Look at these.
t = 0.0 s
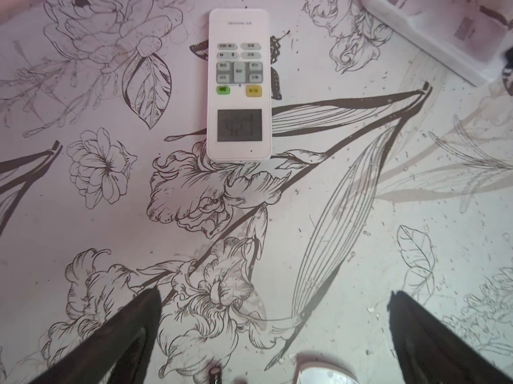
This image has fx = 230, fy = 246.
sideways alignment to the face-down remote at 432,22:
Right 5.9 inches
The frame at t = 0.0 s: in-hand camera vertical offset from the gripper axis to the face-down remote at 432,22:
Up 4.2 inches
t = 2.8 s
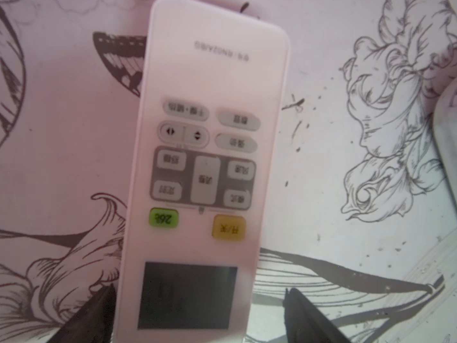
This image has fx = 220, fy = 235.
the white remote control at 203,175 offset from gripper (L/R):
Right 0.1 inches
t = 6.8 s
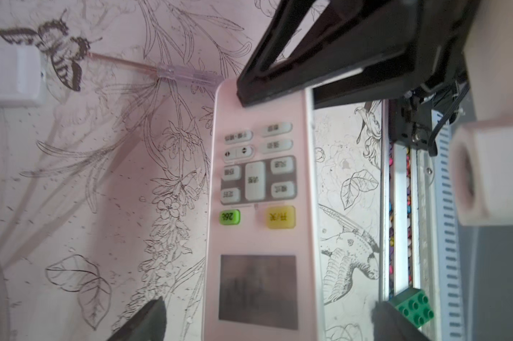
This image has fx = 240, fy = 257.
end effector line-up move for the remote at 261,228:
Left 0.1 inches; up 0.8 inches
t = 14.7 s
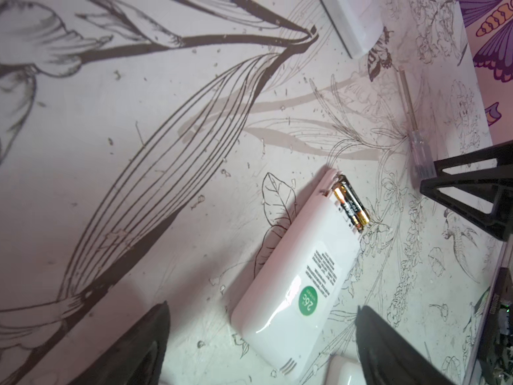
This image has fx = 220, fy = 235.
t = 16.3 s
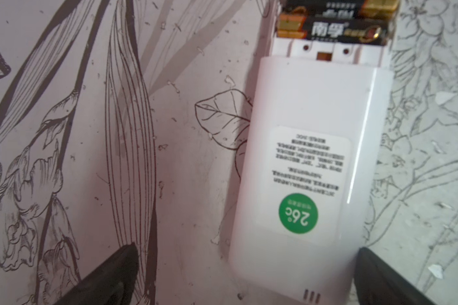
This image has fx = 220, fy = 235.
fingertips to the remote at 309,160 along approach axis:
0.6 inches
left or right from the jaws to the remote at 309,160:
Right
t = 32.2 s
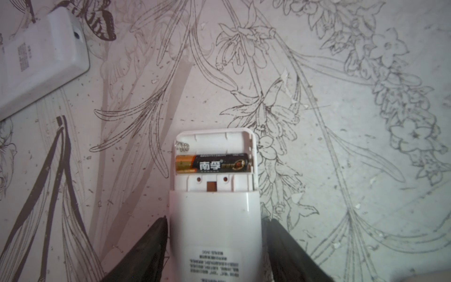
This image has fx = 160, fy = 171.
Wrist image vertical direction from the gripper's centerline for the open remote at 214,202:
Up
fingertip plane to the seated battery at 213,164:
0.6 inches
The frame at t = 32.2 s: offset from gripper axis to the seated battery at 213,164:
Left 0.0 inches; up 1.3 inches
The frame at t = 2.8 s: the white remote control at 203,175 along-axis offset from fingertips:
0.6 inches
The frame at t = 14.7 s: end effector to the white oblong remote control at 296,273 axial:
1.4 inches
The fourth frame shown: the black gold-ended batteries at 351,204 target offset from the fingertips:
Right 2.8 inches; up 0.2 inches; forward 3.4 inches
